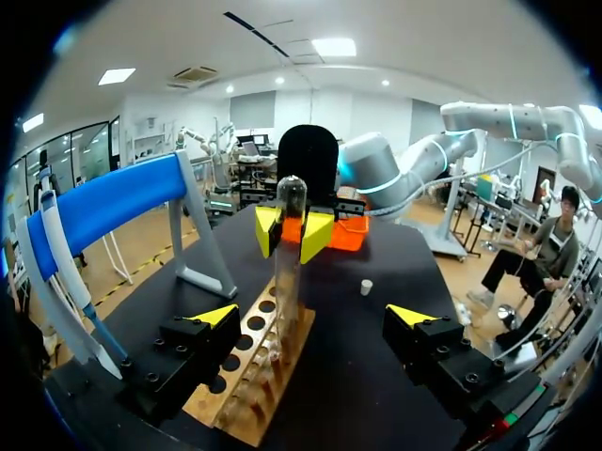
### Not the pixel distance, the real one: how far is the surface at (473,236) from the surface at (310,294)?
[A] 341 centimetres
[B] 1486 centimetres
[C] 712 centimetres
[A]

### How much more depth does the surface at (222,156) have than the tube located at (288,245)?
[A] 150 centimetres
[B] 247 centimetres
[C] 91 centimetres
[B]

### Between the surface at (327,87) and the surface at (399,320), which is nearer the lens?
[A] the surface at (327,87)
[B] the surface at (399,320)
[B]

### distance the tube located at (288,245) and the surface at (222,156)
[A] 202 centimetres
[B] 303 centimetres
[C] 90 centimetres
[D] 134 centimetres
[B]

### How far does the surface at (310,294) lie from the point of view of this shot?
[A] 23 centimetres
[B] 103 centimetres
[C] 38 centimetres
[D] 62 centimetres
[C]

